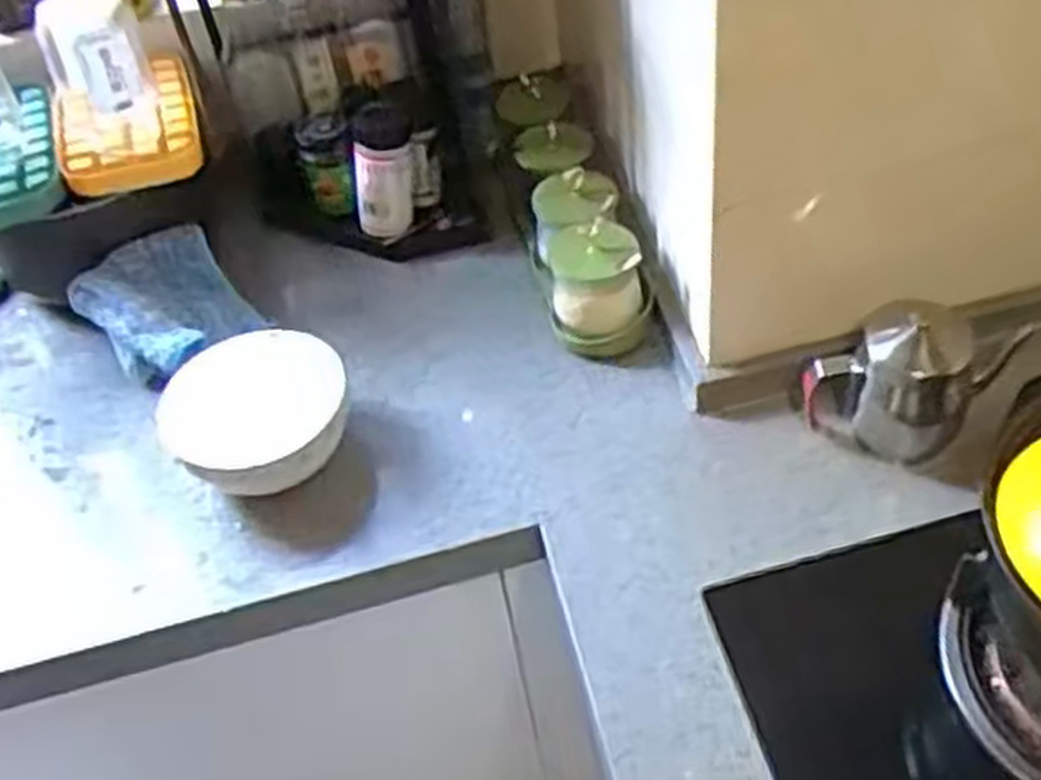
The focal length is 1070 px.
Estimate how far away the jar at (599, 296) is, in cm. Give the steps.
Endpoints: (599, 217), (599, 358)
Physical span ≈ 12.8 cm
Apparent span = 358 - 217 = 141 px
Depth = focal length · physical span / apparent span = 1070 · 12.8 / 141 = 97.1 cm
